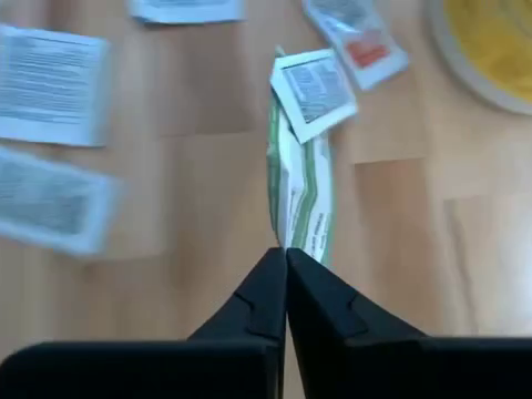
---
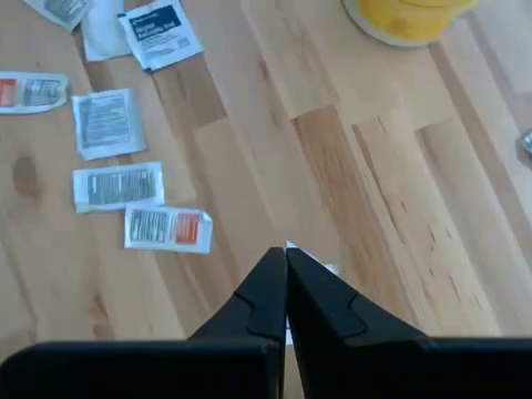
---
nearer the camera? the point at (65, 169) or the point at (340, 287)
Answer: The point at (340, 287).
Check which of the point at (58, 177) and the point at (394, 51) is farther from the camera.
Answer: The point at (394, 51).
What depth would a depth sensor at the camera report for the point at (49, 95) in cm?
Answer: 26.1 cm.
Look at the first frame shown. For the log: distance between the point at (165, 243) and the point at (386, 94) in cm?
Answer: 13.0 cm.
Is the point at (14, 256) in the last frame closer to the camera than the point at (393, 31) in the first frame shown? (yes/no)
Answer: No.
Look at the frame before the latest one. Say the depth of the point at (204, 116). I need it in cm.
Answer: 16.2 cm.
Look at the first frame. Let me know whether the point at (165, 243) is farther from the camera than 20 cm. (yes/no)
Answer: No.
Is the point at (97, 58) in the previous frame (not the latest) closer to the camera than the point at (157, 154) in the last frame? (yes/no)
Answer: Yes.
